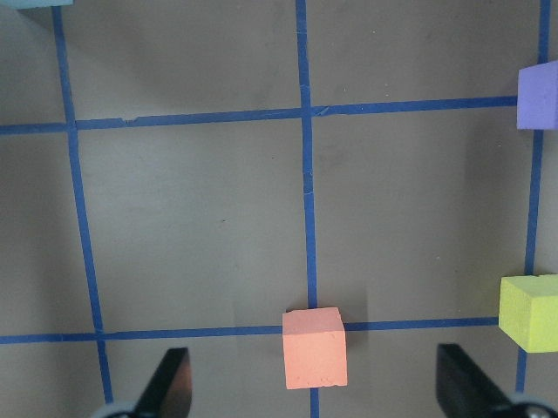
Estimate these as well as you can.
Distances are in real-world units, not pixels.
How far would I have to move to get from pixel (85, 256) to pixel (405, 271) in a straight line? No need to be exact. 35 centimeters
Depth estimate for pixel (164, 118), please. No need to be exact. 42 centimeters
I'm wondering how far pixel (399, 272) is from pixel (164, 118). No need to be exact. 30 centimeters
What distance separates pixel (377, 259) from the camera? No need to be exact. 44 centimeters
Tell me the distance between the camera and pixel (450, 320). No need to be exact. 45 centimeters
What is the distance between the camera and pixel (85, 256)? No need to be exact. 45 centimeters
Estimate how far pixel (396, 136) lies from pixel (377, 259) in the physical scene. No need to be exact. 13 centimeters
